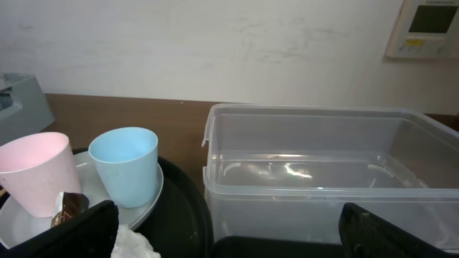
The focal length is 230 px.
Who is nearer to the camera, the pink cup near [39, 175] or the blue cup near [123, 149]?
the pink cup
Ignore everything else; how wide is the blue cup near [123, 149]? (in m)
0.064 m
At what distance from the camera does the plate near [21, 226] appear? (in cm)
26.1 cm
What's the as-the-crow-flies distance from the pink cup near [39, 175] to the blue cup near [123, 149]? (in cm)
8.9 cm
